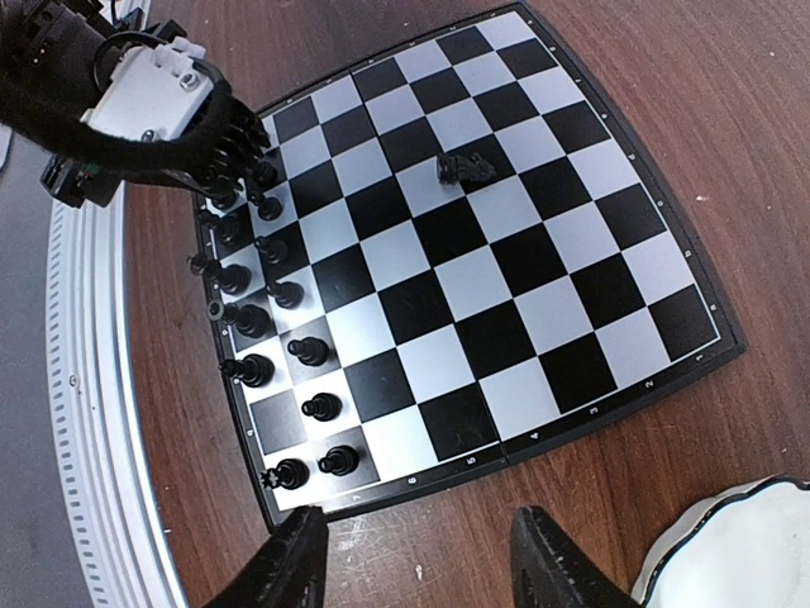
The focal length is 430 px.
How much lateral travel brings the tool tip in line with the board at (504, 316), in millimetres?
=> Estimate: 44 millimetres right.
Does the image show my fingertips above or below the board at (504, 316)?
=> In the image, the fingertips are below the board at (504, 316).
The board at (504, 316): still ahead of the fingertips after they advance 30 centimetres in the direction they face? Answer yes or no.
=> No
